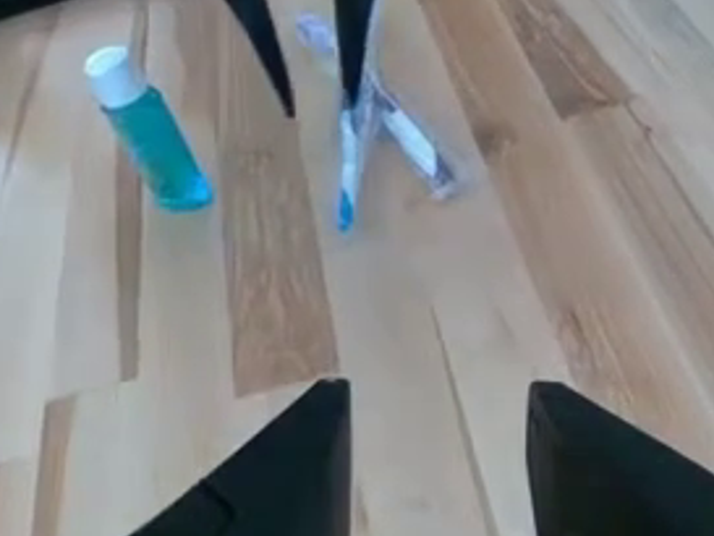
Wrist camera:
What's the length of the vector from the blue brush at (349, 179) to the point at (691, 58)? Around 19 centimeters.
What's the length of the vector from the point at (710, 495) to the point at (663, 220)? Around 31 centimeters.
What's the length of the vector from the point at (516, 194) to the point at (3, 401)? Around 25 centimeters.
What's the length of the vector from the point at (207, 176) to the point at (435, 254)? Around 15 centimeters.
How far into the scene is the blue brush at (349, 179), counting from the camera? Around 41 centimeters.
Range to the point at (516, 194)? Around 40 centimeters.
